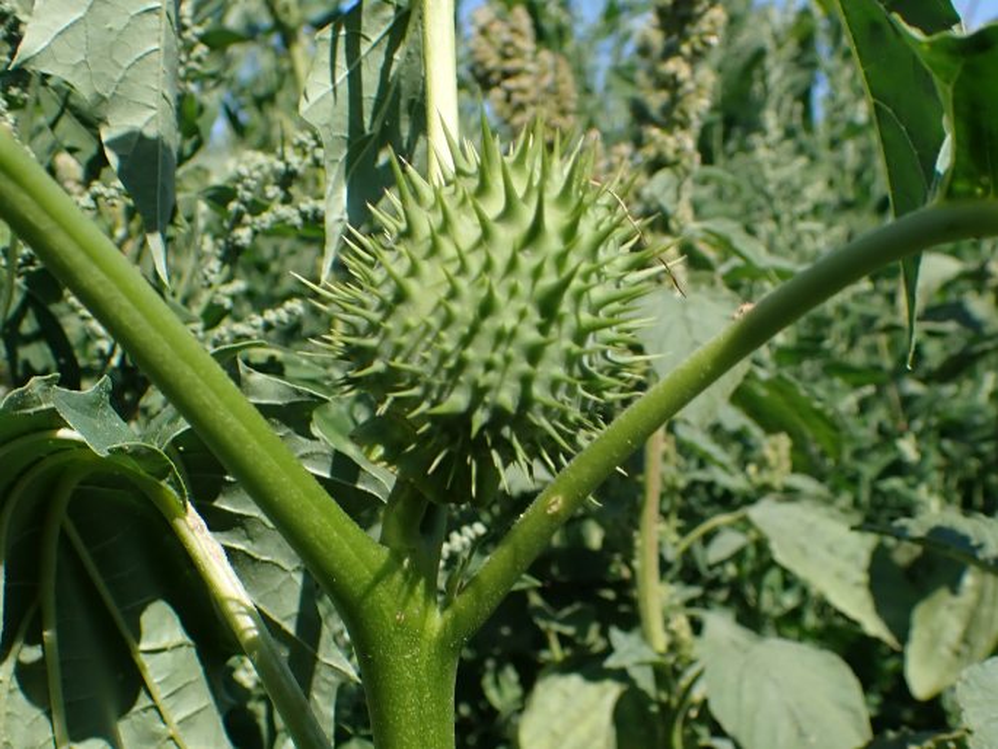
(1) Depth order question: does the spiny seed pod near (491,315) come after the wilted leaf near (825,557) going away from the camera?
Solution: no
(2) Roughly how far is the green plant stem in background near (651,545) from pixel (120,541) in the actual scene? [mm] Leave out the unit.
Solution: 131
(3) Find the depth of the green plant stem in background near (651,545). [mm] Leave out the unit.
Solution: 387
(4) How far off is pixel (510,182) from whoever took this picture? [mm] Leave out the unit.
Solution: 265
